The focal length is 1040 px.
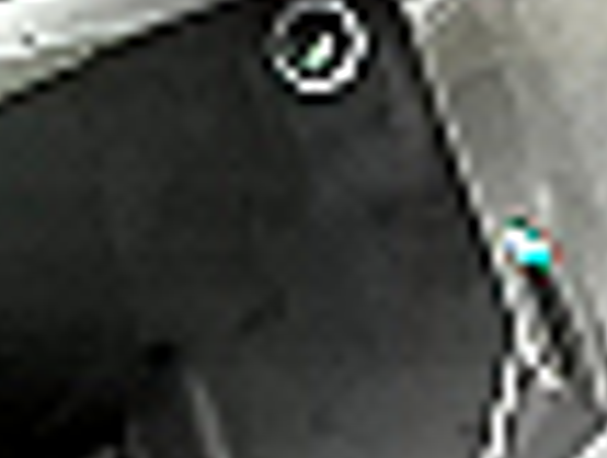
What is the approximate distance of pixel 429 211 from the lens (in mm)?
573

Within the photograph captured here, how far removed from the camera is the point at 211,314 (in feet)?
2.037

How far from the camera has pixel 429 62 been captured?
60.0 cm

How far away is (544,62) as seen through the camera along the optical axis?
80.8 cm

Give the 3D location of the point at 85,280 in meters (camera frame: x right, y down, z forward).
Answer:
(-0.140, 0.032, 0.663)

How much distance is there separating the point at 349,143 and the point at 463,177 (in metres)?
0.071

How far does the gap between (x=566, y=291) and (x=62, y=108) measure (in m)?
0.341

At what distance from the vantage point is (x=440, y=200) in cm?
56.7

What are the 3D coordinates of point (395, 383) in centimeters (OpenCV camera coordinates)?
(5.0, 8.5, 58.1)

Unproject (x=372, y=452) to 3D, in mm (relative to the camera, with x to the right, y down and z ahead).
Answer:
(38, 123, 586)

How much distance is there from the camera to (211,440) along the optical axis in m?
0.618

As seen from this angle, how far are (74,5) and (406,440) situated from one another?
0.521 m

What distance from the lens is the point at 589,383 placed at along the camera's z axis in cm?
65.1

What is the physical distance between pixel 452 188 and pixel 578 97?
0.952 feet

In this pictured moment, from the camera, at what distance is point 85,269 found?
0.663 meters

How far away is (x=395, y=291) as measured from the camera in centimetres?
58.1
